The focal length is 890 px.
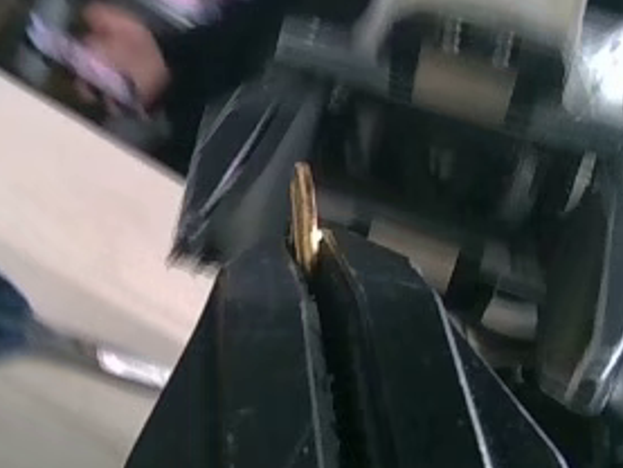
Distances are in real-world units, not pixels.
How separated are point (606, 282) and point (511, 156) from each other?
0.036 meters

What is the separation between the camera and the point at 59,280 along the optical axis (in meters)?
0.466

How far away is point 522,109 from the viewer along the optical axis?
0.174 m

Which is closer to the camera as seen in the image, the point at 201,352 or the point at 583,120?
the point at 201,352

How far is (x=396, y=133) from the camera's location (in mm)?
178

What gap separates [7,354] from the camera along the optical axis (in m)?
0.392

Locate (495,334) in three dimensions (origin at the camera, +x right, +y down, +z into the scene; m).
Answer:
(0.038, 0.021, 0.189)

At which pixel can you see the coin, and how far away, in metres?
(302, 219), 0.099 metres

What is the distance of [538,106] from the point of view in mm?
176

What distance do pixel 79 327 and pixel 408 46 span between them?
304 millimetres

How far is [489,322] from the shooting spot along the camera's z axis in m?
0.188

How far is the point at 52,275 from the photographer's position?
467 millimetres

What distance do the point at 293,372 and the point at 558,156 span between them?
0.387 ft

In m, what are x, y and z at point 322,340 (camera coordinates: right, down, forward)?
(0.001, 0.009, 0.075)

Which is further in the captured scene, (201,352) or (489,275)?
(489,275)

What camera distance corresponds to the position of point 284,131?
0.562 feet

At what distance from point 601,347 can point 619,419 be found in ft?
0.786
